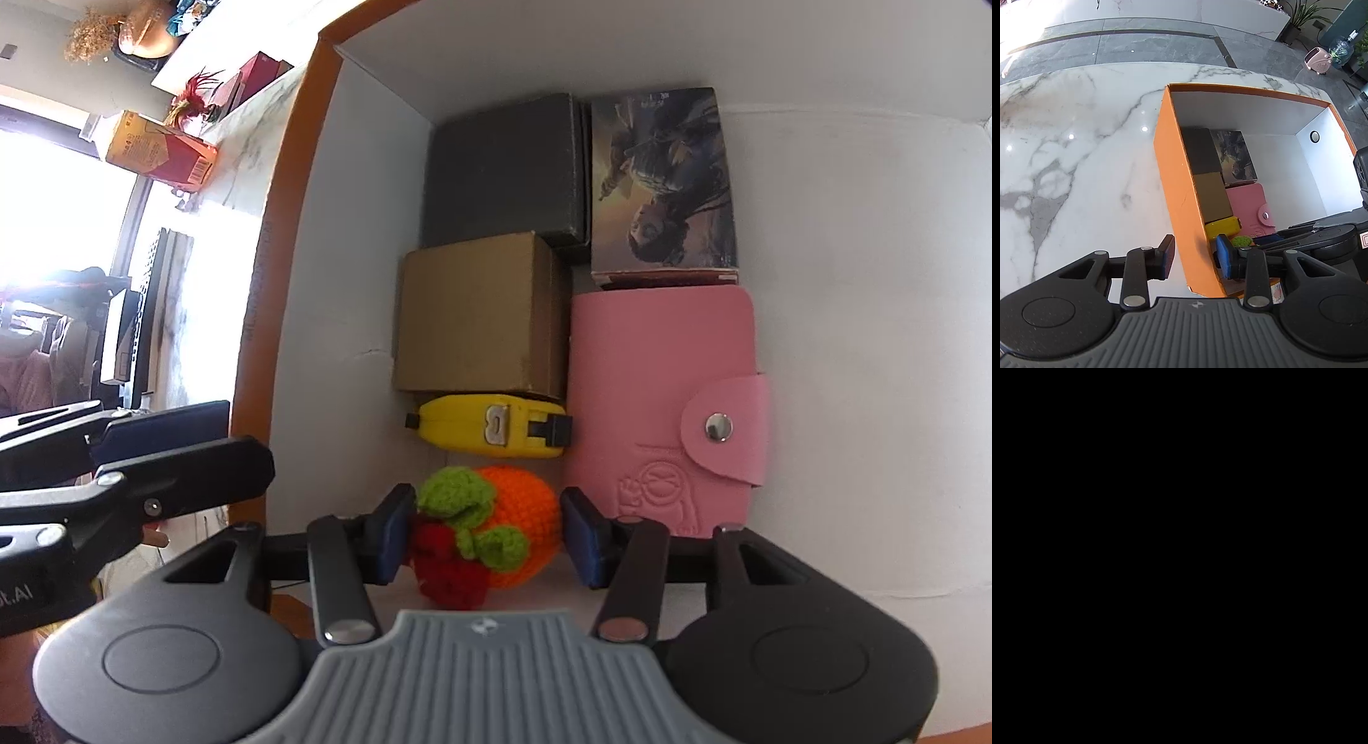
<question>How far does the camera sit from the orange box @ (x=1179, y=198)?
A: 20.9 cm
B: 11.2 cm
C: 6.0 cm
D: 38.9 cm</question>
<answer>A</answer>
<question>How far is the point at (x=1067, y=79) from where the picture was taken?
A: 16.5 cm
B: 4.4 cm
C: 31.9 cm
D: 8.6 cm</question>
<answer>C</answer>
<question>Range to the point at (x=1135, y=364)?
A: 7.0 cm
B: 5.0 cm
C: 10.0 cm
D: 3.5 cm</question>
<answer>D</answer>
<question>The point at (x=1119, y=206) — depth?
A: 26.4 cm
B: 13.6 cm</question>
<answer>A</answer>
